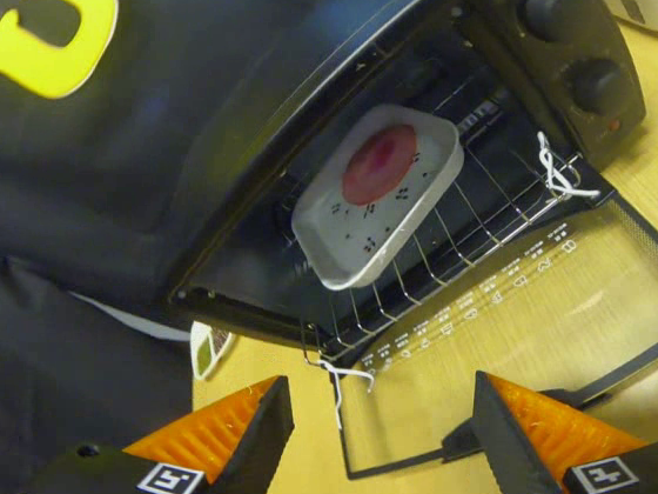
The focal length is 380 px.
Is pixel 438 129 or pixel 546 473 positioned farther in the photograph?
pixel 438 129

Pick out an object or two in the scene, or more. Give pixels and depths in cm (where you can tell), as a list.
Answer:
- black toaster oven (376,101)
- wire rack (448,233)
- white tray (378,195): 28.4 cm

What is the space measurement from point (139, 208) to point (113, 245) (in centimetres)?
13.0

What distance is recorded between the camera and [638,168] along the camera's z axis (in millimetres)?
185

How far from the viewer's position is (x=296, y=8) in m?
0.46

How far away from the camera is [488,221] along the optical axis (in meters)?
0.22

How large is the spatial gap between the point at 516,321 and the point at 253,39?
0.56 metres

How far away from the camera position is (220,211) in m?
0.19

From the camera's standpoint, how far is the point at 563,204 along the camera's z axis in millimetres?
198

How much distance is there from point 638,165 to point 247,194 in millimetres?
249

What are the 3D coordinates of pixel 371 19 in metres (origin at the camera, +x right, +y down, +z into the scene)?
(0.015, -0.116, 0.140)

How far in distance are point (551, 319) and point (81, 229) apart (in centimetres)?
82.6

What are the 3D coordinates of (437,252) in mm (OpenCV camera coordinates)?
(72, 4, 246)

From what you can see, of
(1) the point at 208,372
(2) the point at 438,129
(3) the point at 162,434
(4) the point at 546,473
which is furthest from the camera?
(1) the point at 208,372

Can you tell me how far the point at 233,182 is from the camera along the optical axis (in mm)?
177

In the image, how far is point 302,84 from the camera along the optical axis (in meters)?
0.17

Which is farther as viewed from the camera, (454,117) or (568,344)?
(454,117)

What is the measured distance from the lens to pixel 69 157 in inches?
22.49
